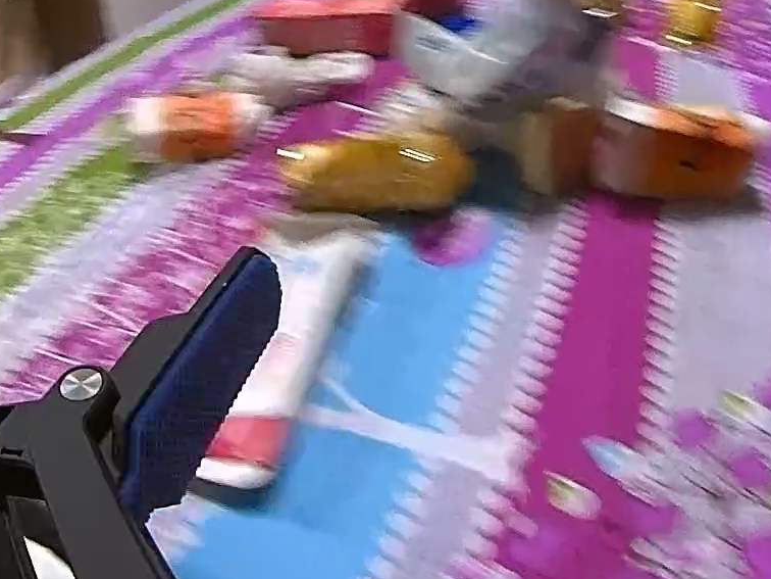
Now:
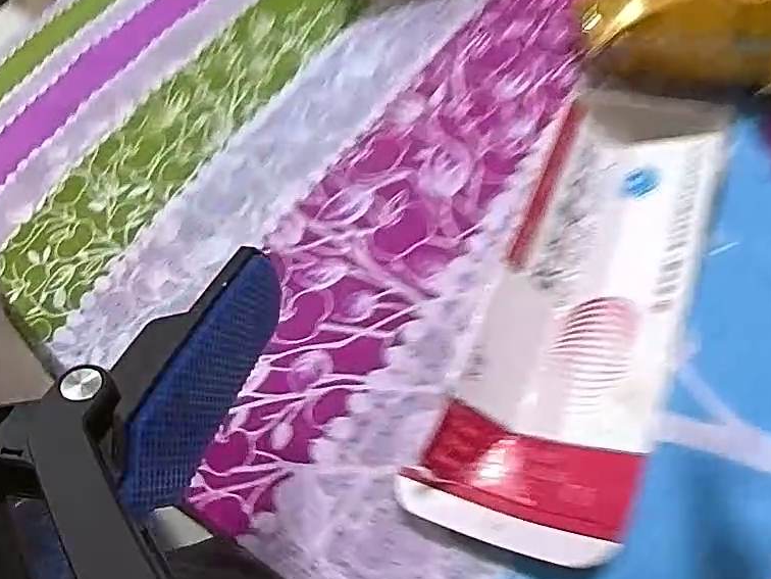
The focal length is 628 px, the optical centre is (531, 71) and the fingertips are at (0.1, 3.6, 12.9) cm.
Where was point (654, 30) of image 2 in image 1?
[332, 174]
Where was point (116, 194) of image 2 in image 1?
out of view
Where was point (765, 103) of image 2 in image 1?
[414, 217]
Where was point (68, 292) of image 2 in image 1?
out of view
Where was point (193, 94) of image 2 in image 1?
[23, 230]
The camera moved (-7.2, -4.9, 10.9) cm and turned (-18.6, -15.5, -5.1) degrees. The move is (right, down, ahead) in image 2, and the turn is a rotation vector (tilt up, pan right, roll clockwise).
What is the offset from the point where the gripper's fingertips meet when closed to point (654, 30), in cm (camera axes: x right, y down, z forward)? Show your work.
Same point in image 1: (332, 174)
Lens distortion: too large to triangulate
Depth ≈ 24.9 cm
Right of the camera = (x − centre x) × depth / focal length = (654 − 531) × 24.9 / 628 = 4.9 cm
Down from the camera = (y − centre y) × depth / focal length = (30 − 71) × 24.9 / 628 = -1.6 cm
Offset = (right, down, depth) − fingertips = (4.9, -1.6, 24.9) − (0.1, 3.6, 12.9) = (4.8, -5.2, 12.0) cm
Is that point where the fingertips would close? no
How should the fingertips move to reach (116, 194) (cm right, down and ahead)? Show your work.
Same point in image 1: out of view, so can't triangulate
Depth ≈ 24.6 cm
Right of the camera ≈ -19.7 cm
Down from the camera ≈ 5.8 cm
Offset = (right, down, depth) − fingertips = (-19.7, 5.8, 24.6) − (0.1, 3.6, 12.9) = (-19.8, 2.2, 11.7) cm
Is that point where the fingertips would close? no
